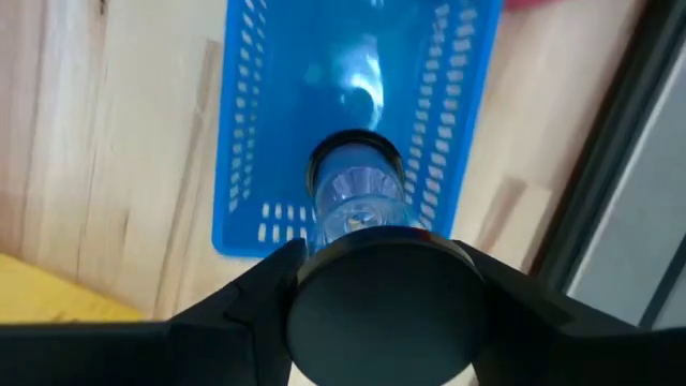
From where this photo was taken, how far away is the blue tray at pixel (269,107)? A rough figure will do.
8 in
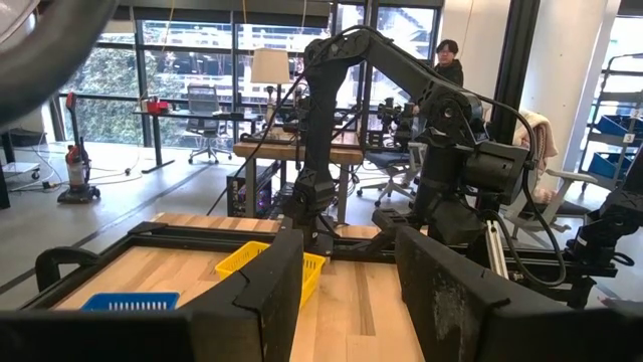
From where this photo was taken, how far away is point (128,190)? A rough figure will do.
139 in
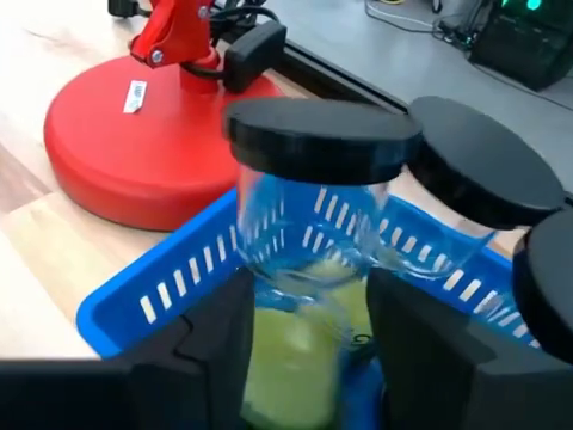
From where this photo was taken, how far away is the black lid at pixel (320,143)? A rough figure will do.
3 in
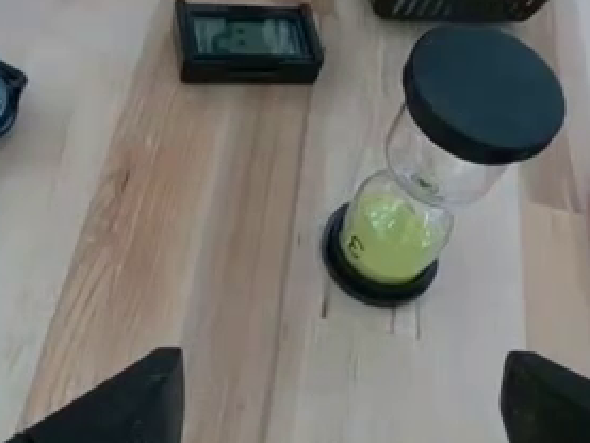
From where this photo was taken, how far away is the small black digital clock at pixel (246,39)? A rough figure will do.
12 in
